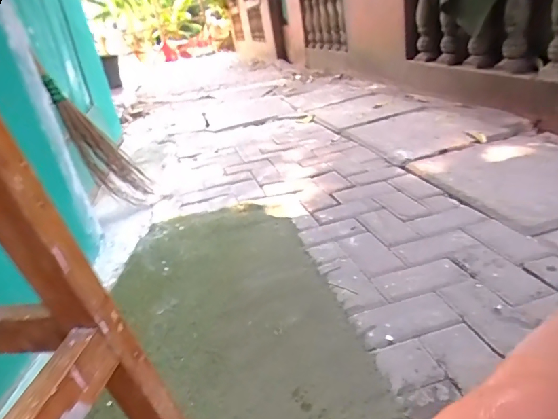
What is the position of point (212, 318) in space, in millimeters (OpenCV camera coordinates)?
(-151, 245, 904)

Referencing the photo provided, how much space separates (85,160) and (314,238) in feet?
3.333

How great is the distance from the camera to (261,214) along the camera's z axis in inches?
55.88

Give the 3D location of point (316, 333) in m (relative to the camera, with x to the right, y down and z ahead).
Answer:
(0.076, 0.252, 0.812)

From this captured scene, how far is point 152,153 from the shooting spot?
2.554 metres

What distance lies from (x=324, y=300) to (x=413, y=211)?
0.526 metres

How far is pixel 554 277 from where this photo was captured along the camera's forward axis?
0.882 metres

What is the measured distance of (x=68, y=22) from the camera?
2374 mm

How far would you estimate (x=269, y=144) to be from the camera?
2.365m

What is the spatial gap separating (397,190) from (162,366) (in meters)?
1.010

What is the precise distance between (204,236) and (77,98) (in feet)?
4.905

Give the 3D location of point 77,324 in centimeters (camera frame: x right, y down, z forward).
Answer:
(-18.1, 10.4, 36.0)

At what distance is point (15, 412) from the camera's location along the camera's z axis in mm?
285

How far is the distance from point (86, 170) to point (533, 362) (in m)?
1.677

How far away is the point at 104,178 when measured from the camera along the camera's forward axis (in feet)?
5.534

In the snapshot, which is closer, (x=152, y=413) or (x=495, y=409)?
(x=495, y=409)

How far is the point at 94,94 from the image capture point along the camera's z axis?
2565 millimetres

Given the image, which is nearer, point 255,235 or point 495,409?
point 495,409

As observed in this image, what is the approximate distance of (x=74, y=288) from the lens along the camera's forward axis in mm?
337

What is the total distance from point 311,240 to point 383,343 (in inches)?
18.57

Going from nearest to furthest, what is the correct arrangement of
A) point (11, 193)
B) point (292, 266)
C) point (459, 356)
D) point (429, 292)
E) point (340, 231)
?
point (11, 193), point (459, 356), point (429, 292), point (292, 266), point (340, 231)

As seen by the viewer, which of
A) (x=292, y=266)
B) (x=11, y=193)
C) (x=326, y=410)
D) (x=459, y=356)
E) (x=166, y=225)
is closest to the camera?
(x=11, y=193)

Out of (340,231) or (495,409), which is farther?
(340,231)
